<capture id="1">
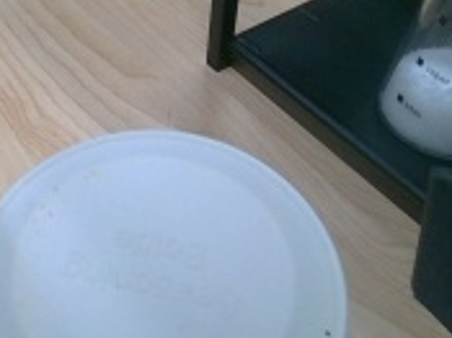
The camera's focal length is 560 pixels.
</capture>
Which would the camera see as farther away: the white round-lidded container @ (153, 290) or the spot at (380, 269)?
the spot at (380, 269)

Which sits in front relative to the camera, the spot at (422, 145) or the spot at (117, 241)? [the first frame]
the spot at (117, 241)

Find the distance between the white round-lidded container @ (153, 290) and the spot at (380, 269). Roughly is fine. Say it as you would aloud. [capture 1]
nineteen centimetres

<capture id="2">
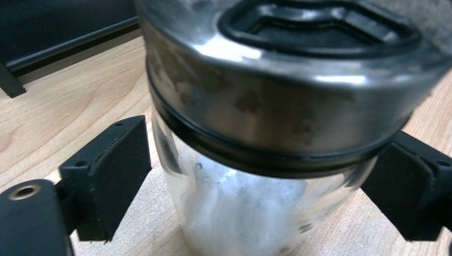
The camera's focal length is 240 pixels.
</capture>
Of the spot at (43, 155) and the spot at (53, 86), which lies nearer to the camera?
the spot at (43, 155)

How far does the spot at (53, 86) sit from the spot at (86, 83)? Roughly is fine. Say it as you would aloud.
two centimetres

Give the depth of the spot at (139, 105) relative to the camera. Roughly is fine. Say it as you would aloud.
sixteen centimetres

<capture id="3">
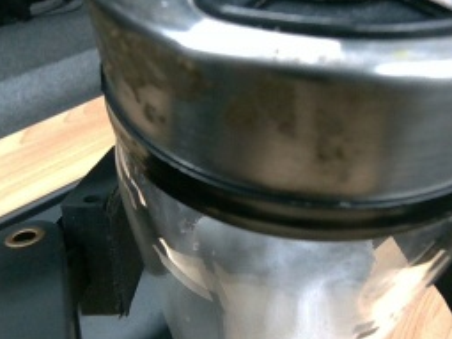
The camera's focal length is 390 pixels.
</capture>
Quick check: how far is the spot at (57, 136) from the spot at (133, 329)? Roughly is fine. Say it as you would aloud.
nineteen centimetres

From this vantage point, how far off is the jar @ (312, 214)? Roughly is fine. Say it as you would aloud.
five centimetres

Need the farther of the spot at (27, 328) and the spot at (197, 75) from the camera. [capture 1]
the spot at (197, 75)

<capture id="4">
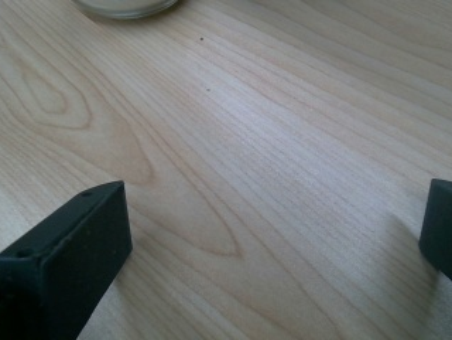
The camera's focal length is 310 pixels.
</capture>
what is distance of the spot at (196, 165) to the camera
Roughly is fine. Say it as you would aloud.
eleven centimetres

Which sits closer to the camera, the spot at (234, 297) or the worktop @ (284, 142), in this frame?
the spot at (234, 297)

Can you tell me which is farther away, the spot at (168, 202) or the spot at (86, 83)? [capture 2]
the spot at (86, 83)

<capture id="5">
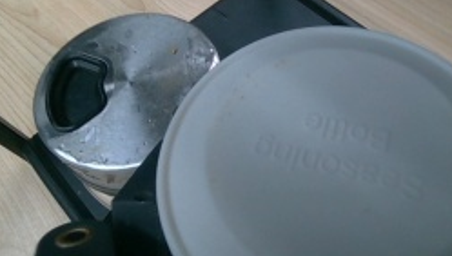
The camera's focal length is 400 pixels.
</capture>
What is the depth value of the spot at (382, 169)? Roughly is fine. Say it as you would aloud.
seven centimetres

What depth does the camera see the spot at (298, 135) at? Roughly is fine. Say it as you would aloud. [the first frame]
twenty-nine centimetres

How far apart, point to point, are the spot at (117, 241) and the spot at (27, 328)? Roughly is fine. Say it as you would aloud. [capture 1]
two centimetres

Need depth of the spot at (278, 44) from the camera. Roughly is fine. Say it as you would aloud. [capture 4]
thirteen centimetres

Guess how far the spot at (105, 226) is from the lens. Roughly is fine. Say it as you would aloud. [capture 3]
eight centimetres

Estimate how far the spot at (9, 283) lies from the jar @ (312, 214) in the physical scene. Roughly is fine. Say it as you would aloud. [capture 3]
five centimetres

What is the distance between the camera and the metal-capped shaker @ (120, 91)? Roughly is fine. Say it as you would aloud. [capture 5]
eleven centimetres

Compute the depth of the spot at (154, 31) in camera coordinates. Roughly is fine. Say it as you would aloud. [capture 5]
twelve centimetres

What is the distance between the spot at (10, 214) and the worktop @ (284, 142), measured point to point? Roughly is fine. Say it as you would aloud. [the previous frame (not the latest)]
ten centimetres

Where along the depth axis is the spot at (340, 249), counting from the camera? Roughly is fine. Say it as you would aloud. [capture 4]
nine centimetres

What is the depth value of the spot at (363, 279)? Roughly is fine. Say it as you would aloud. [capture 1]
twenty-four centimetres

